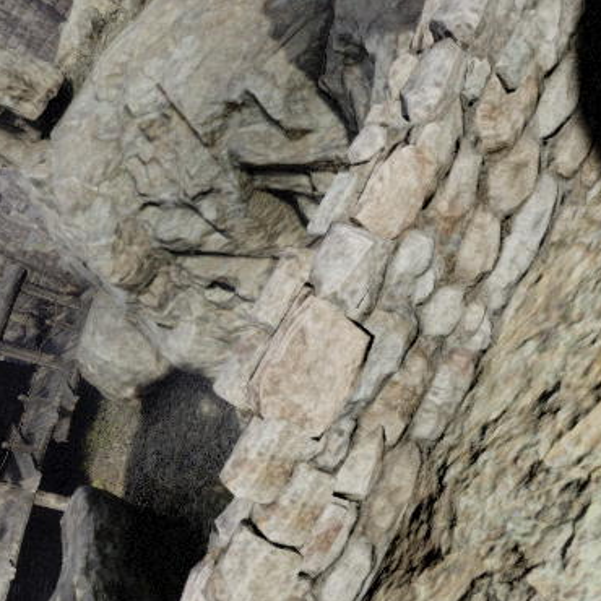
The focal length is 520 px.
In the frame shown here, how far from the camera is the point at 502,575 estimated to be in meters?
1.21

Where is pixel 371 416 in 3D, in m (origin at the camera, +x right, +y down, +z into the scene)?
(0.20, 0.32, 1.39)

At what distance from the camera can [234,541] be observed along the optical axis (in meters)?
1.30

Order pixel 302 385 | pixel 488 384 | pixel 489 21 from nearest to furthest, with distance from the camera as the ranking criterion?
pixel 302 385, pixel 489 21, pixel 488 384

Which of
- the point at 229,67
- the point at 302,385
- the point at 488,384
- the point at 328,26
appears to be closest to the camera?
the point at 302,385

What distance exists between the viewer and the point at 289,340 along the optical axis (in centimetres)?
120

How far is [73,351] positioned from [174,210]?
849cm

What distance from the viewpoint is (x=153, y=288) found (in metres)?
11.6

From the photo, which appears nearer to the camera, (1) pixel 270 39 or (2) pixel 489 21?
(2) pixel 489 21

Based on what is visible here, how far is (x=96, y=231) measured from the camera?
440 inches

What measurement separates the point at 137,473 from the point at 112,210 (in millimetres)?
7471

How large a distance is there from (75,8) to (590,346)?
16.1 metres

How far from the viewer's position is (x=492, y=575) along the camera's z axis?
4.03 ft

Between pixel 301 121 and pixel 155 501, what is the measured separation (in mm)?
9996

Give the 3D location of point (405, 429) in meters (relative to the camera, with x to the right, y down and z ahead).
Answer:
(0.31, 0.38, 1.48)

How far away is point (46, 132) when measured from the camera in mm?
13523

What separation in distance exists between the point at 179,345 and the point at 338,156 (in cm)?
644

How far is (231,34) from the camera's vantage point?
8.61 m

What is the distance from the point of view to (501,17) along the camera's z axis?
1358mm

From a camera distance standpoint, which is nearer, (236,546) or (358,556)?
(236,546)

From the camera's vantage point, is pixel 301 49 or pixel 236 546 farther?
pixel 301 49

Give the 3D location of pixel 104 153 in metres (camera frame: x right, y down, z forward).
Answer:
(-3.83, -2.82, 10.97)

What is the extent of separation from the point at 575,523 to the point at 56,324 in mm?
18234
